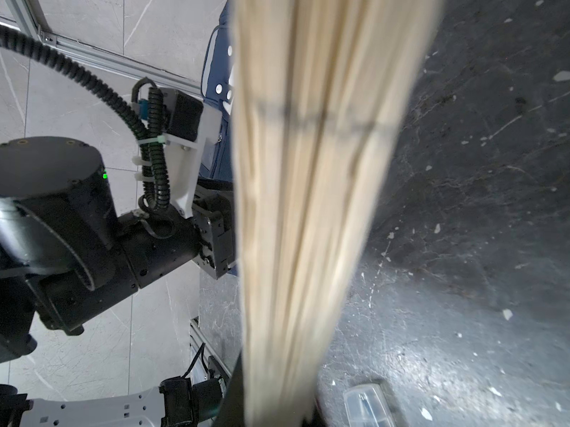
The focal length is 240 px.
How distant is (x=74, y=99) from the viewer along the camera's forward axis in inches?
24.08

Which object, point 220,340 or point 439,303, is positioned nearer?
point 439,303

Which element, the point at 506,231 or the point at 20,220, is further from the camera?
the point at 506,231

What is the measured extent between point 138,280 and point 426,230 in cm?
22.4

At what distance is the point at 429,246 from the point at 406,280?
3.4cm

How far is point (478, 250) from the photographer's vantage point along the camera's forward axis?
17.1 cm

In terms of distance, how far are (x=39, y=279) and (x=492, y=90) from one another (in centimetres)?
29.0

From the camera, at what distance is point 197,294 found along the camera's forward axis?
769 millimetres

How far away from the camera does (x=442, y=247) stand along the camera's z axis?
18.8 cm

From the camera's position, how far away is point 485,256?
0.554 ft

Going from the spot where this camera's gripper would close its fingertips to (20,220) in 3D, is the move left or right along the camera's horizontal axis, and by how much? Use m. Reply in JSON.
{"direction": "left", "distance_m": 0.113}

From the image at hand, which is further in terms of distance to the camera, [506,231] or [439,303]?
[439,303]

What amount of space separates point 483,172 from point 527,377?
0.388ft

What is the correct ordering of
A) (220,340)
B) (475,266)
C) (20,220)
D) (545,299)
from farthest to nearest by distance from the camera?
1. (220,340)
2. (475,266)
3. (545,299)
4. (20,220)

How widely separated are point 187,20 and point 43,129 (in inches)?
17.79

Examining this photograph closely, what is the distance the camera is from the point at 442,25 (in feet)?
0.64

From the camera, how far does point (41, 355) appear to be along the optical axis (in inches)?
21.39

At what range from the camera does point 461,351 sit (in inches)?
6.97

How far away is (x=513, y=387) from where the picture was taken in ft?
0.51

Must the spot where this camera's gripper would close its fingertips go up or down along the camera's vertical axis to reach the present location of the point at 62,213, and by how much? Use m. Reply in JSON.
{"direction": "up", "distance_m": 0.050}

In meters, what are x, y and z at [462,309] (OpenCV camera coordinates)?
(0.124, 0.063, 0.177)

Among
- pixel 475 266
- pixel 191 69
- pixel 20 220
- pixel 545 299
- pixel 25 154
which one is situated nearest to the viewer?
pixel 20 220

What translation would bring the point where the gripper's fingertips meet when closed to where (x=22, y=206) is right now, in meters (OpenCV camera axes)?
(-0.111, -0.054, 0.006)

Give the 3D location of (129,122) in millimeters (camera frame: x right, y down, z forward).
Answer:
(-98, -54, 144)

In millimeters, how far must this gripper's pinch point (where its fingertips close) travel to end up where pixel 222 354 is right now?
532

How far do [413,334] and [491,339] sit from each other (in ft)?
0.17

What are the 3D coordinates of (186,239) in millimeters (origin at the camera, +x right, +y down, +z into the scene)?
(-81, 20, 191)
